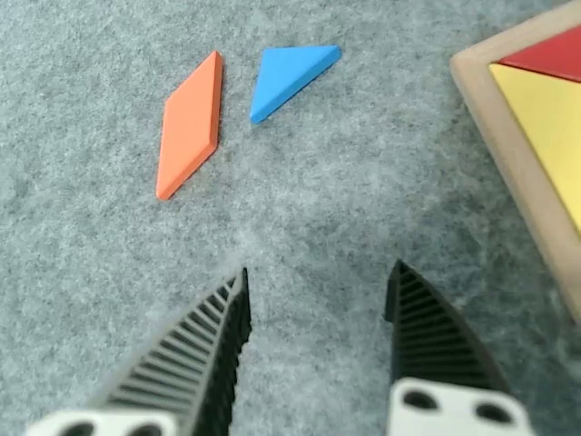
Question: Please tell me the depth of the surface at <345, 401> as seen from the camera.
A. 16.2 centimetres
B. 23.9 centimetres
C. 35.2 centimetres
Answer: A

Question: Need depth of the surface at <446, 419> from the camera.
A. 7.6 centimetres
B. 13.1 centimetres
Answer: A

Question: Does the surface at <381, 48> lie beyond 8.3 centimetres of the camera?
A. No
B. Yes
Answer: B

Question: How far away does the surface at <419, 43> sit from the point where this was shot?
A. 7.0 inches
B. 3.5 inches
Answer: A

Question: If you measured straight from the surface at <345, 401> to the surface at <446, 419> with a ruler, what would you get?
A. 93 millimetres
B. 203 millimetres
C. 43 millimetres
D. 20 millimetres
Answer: A

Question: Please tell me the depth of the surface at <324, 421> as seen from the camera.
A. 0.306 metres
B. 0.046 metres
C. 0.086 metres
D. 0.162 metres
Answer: D

